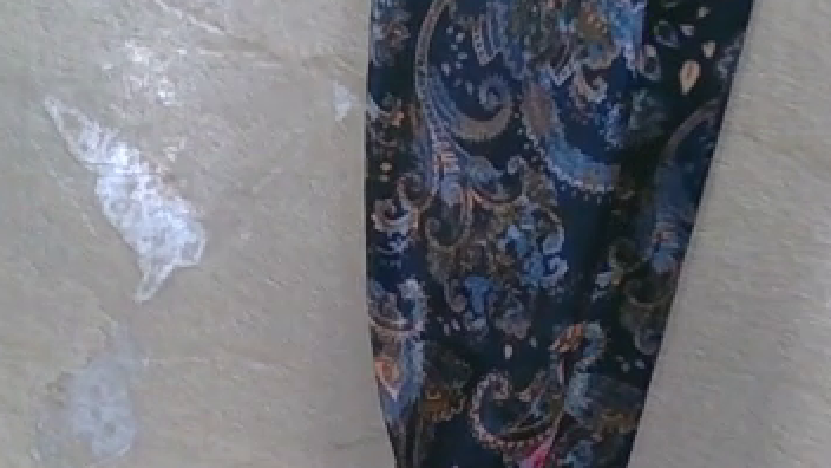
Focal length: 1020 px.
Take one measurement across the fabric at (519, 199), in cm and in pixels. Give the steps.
Physical size ≈ 4.5 cm
Endpoints: (366, 162), (688, 240)
Apparent size = sqrt((688 - 366)^2 + (240 - 162)^2) = 331 px
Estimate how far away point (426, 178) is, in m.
0.131
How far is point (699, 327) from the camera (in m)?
0.150
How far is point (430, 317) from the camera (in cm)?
13.5
